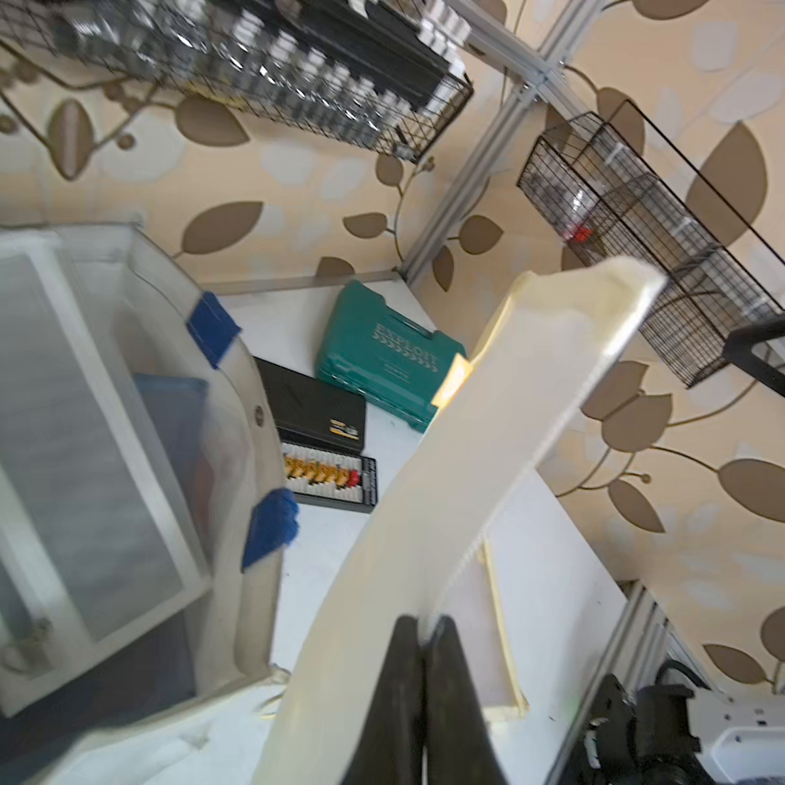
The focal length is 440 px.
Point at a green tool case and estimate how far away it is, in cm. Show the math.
Pixel: (382, 358)
Endpoints: (328, 325), (439, 385)
Size in the image = √((439 − 328)² + (385 − 325)²) = 126 px
Actual size ≈ 18.7 cm
Depth = focal length × actual size / size in the image = 440 × 18.7 / 126 = 65.3 cm
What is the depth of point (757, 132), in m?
0.563
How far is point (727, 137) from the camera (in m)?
0.582
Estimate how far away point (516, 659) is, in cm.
55.7
